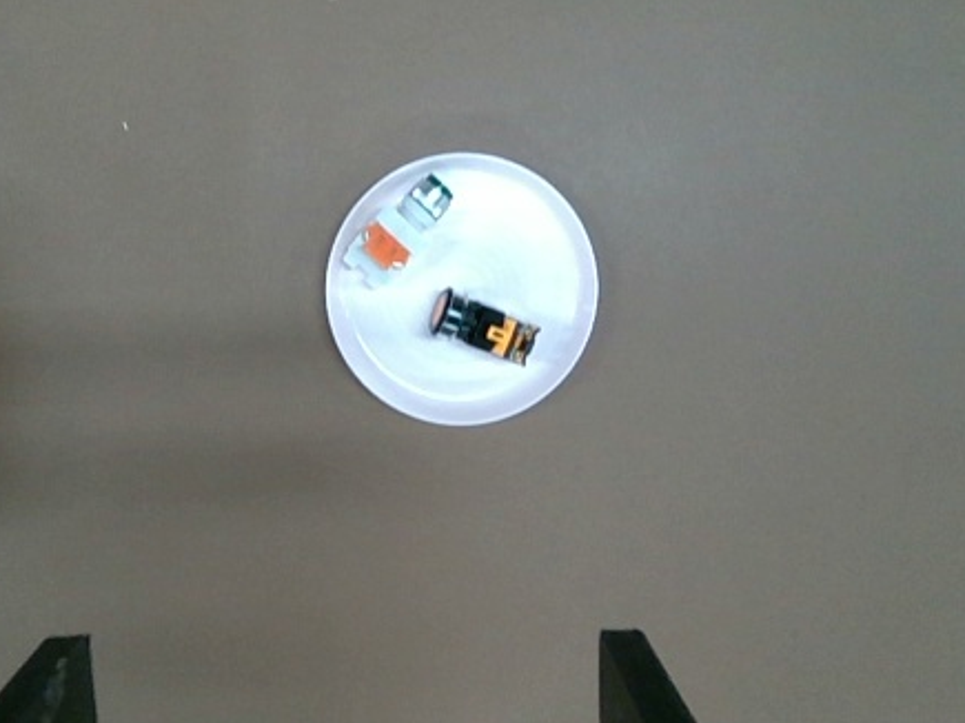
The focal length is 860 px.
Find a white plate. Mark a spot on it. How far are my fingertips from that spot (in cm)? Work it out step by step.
Where the fingertips would meet: pixel (346, 648), depth ≈ 16.4 cm
White plate: pixel (464, 256), depth ≈ 59.6 cm
Ahead = object depth - fingertip depth = 59.6 - 16.4 = 43.2 cm
Right of the fingertips ≈ 5.4 cm
Down from the fingertips ≈ -11.5 cm
Distance = √(ahead² + right² + down²) = √(43.2² + 5.4² + (-11.5)²) = 45.0 cm
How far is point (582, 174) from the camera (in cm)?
59.0
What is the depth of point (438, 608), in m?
0.627
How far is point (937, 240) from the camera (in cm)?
59.0
